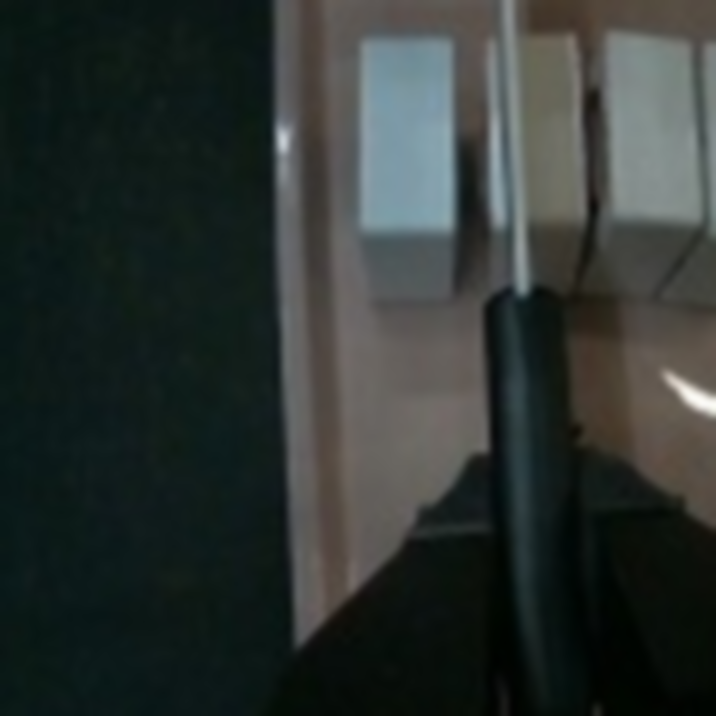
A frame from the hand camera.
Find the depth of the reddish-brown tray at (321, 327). It's roughly 23.0 cm from the lens.
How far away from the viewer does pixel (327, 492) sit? Approximately 22.2 cm.
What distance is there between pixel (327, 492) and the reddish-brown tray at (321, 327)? They're about 3.0 cm apart.
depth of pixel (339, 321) 23.4 cm from the camera.
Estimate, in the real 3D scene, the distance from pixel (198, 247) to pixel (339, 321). It comes to 3.8 cm.
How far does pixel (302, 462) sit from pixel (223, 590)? Somewhere around 2.9 cm.
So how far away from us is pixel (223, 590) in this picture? I'd say 22.6 cm.
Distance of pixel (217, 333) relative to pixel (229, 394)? Estimated: 1.2 cm.
